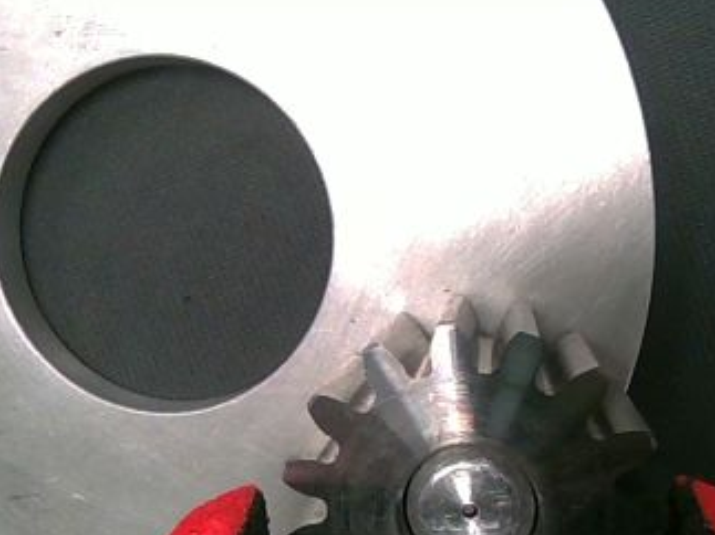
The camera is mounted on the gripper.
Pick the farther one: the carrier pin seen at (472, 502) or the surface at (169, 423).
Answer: That would be the surface at (169, 423).
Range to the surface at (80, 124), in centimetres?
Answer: About 12.8 centimetres.
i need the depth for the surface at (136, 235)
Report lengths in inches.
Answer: The surface at (136, 235) sits about 5.0 inches away.
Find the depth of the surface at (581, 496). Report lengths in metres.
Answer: Maybe 0.086 metres.
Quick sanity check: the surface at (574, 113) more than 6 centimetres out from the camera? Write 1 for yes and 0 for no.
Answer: 1
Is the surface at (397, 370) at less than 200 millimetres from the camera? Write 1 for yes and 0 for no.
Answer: 1
